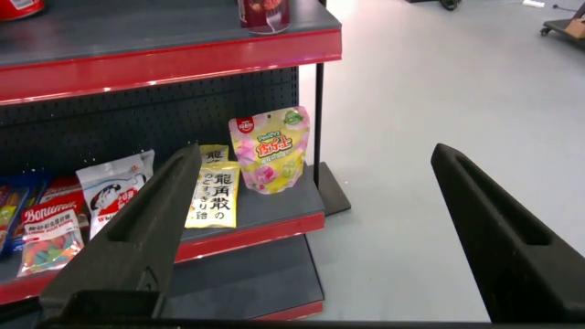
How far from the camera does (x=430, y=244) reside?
1229 millimetres

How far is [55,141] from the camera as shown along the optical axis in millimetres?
727

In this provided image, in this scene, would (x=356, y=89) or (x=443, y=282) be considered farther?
(x=356, y=89)

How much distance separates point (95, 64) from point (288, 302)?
85.5 cm

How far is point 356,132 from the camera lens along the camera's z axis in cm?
171.1

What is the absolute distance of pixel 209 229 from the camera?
65.9cm

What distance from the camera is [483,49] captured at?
230.6 centimetres

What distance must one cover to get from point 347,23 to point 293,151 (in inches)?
92.11

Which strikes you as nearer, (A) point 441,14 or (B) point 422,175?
(B) point 422,175

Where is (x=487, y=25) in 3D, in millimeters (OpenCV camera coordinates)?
(1670, -1206, 2592)

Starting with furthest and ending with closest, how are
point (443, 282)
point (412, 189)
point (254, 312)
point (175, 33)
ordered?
point (412, 189), point (443, 282), point (254, 312), point (175, 33)

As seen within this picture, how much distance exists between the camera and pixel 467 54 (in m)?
2.259

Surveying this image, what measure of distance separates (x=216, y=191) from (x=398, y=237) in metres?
0.856

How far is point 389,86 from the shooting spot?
6.517ft

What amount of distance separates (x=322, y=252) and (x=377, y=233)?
0.250 meters

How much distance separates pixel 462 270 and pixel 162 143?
1.159m

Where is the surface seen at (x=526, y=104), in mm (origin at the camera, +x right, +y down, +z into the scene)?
(1451, -376, 1875)

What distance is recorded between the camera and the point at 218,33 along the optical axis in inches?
14.66

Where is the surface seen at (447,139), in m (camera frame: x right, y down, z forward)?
(0.862, -0.143, 1.688)

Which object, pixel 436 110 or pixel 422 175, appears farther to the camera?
pixel 436 110

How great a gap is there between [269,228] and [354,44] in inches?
82.22

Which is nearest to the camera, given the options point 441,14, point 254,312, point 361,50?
point 254,312

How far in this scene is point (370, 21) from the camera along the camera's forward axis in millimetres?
2653
